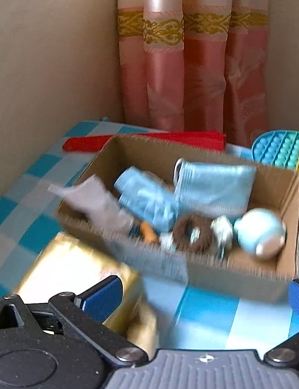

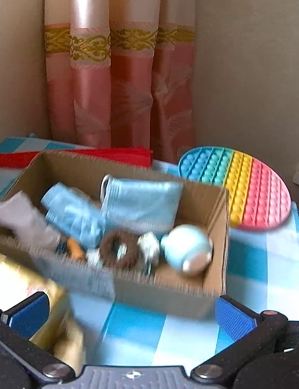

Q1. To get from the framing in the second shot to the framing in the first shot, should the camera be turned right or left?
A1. Left.

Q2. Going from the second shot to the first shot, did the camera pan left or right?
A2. Left.

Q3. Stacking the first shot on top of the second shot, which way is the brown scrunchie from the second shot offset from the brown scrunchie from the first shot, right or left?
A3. Left.

